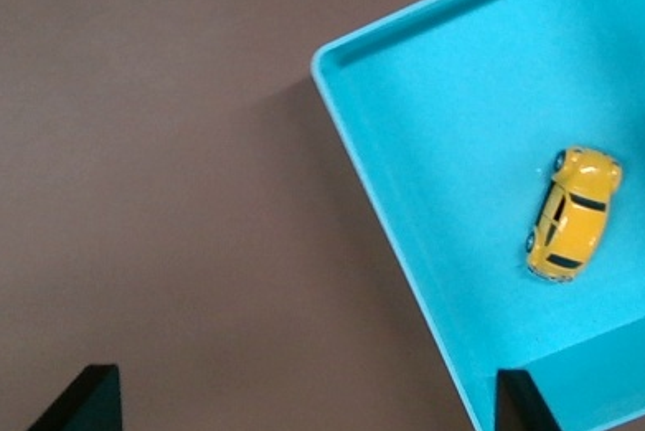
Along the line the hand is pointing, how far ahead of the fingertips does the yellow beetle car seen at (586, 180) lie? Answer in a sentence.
The axial distance from the jaws to the yellow beetle car seen at (586, 180) is 32.9 cm.

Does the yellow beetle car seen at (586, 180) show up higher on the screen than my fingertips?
Yes.

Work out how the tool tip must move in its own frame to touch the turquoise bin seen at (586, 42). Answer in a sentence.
In the tool frame, the turquoise bin seen at (586, 42) is offset from the fingertips by 19.5 cm right, 10.6 cm up and 35.2 cm forward.

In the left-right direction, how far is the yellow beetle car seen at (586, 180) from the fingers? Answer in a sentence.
The left-right offset of the yellow beetle car seen at (586, 180) with respect to the end effector is 19.1 cm right.

